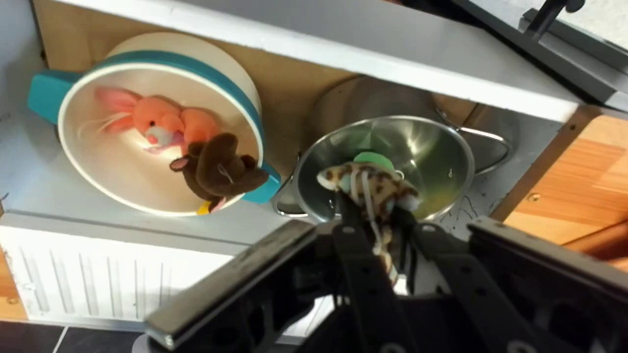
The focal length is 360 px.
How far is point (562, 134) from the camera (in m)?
0.209
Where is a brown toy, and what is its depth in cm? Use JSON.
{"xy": [223, 174], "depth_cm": 22.9}
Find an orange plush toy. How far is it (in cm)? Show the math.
Position in the image: (173, 125)
Endpoints: (148, 141), (161, 97)
Size in the image = √((161 − 148)² + (141 − 97)²) = 46 px
True size ≈ 3.2 cm
Depth = focal length × true size ÷ size in the image = 360 × 3.2 ÷ 46 = 25.0 cm
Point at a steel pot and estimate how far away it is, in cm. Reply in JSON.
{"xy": [380, 116], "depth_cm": 21.6}
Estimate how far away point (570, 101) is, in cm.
20.2
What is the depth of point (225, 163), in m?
0.230
